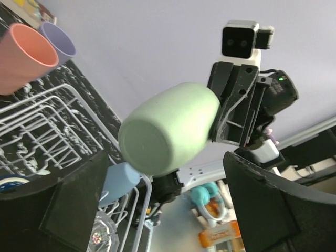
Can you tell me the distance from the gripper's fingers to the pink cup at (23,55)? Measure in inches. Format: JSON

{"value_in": 13.5}

